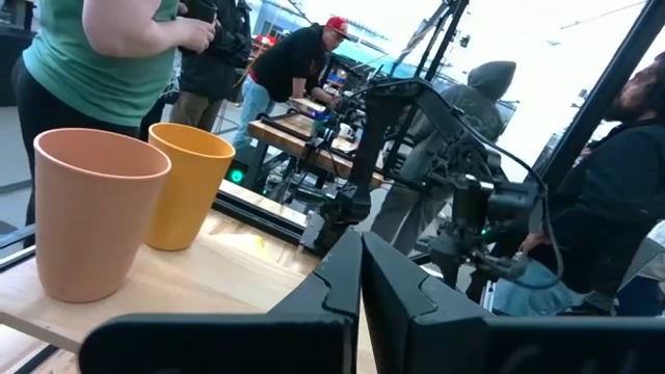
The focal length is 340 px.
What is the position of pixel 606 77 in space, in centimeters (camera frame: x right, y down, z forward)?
(50.5, -20.9, 62.0)

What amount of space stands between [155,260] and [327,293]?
0.346m

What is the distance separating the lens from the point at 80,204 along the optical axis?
224 millimetres

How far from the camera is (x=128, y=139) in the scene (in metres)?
0.286

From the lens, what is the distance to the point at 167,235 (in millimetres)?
357

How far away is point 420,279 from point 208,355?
48 millimetres

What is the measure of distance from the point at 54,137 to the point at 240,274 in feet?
0.722

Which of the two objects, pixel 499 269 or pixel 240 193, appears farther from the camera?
pixel 240 193

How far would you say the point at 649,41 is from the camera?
58.7 cm

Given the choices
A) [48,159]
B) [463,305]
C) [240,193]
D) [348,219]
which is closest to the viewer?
[463,305]

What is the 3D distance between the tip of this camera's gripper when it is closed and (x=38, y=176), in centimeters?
23.7

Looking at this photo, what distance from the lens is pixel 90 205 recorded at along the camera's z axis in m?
0.226

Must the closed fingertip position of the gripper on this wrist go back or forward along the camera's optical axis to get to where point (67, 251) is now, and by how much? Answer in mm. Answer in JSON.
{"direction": "forward", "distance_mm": 133}

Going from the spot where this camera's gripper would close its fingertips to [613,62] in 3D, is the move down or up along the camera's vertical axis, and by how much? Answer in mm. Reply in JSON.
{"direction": "up", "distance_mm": 252}

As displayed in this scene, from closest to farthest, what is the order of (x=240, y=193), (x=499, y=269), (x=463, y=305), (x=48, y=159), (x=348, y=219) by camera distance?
(x=463, y=305) → (x=48, y=159) → (x=499, y=269) → (x=348, y=219) → (x=240, y=193)

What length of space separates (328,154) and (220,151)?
1598 millimetres

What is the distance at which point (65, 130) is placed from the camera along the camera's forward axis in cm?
25.6

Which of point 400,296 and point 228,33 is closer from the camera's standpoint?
point 400,296

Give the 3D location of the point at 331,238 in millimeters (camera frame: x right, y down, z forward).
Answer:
(-7, 114, 790)

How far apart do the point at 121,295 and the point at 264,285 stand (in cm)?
14.4

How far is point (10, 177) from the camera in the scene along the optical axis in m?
1.869

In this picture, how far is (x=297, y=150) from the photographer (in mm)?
1910

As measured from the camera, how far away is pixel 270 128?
197.2 centimetres

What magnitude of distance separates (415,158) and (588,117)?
0.336 metres

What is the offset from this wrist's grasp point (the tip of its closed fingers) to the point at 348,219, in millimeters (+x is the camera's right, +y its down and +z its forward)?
(20, 50, 658)

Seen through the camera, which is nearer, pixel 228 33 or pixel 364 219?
pixel 364 219

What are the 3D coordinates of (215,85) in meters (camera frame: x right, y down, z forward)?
(-0.751, -0.652, 2.106)
